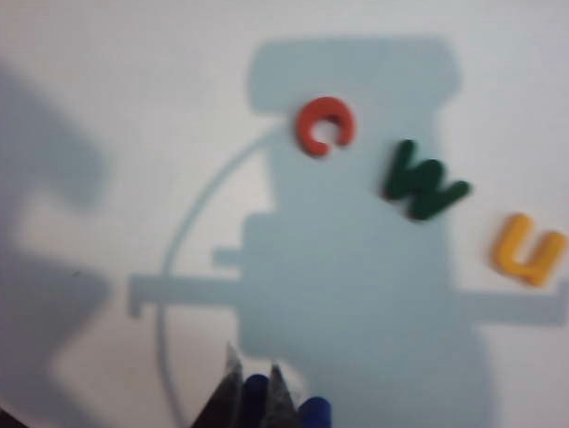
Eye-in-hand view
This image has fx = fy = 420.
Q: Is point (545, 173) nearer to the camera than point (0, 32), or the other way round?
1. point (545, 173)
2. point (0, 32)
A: 1. point (545, 173)
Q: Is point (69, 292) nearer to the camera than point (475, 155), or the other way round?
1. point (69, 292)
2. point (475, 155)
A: 2. point (475, 155)
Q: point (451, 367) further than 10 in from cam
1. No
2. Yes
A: 1. No
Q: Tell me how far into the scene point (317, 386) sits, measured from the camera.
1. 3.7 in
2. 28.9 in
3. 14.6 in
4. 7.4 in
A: 4. 7.4 in
